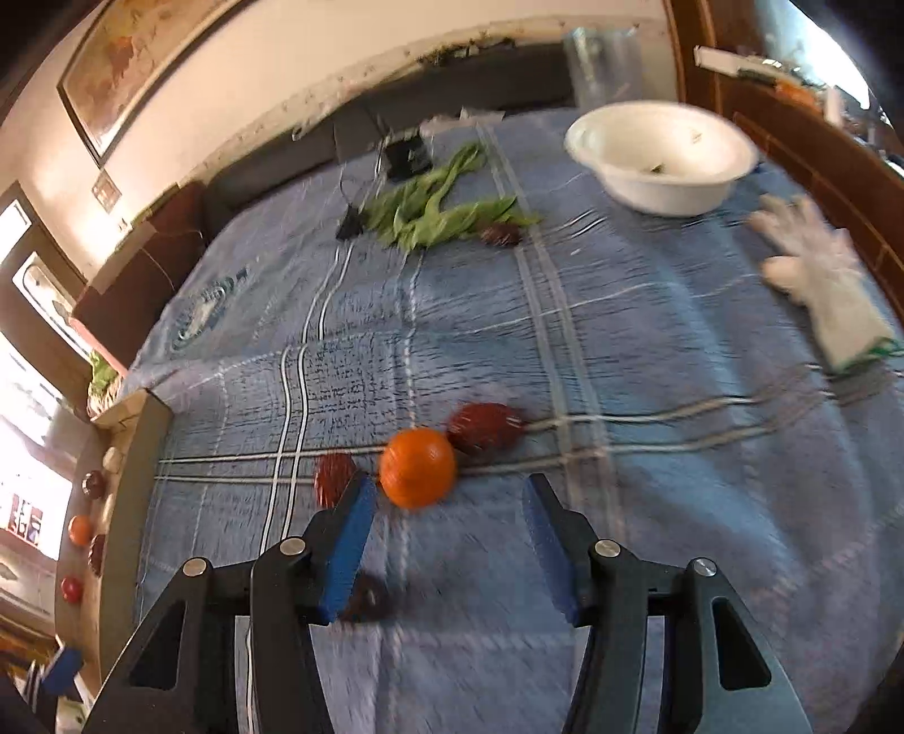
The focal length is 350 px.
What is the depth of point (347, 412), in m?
0.18
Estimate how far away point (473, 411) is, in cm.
14.4
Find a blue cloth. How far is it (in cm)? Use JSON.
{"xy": [679, 401], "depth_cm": 12.8}
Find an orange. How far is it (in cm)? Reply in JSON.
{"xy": [418, 457], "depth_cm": 13.1}
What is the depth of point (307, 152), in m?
1.02
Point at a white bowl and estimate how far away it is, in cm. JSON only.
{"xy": [698, 154], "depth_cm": 18.0}
